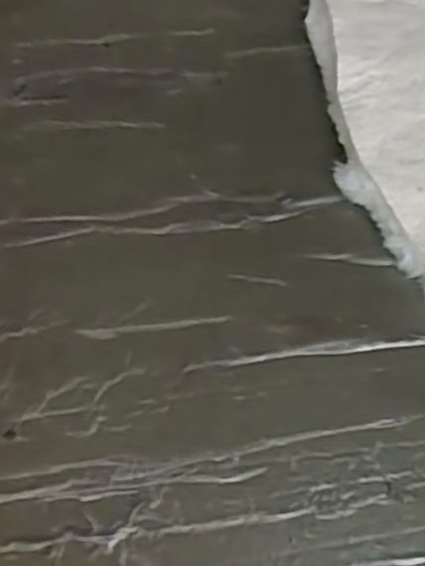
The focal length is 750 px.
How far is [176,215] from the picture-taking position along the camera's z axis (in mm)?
309

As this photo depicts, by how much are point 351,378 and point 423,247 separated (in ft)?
0.190

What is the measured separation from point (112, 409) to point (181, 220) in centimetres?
8.0

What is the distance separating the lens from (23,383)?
0.284 m

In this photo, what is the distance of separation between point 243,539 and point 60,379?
0.087 m

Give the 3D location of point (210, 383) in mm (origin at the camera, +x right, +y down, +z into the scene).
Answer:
(-1, 37, 284)

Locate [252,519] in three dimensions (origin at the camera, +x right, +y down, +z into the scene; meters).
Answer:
(0.014, 0.081, 0.266)

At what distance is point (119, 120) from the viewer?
32.6 cm

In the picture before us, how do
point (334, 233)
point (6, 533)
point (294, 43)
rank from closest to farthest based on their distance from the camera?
point (6, 533) < point (334, 233) < point (294, 43)

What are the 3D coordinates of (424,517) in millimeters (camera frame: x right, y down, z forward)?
(75, 82, 265)

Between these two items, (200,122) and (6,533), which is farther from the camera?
(200,122)

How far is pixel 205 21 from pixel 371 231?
0.130 m

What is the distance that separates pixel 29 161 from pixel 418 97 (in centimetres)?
16.7

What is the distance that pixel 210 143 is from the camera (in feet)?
1.043

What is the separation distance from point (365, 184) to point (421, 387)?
0.082 meters

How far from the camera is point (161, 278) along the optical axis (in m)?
0.297

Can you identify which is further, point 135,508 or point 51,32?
point 51,32

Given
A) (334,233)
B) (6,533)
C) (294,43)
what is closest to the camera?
(6,533)

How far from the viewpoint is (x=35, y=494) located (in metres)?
0.271

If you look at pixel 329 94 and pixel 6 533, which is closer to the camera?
pixel 6 533

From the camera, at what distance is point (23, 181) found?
0.313 m

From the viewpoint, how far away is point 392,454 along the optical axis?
273mm

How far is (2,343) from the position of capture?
0.290m
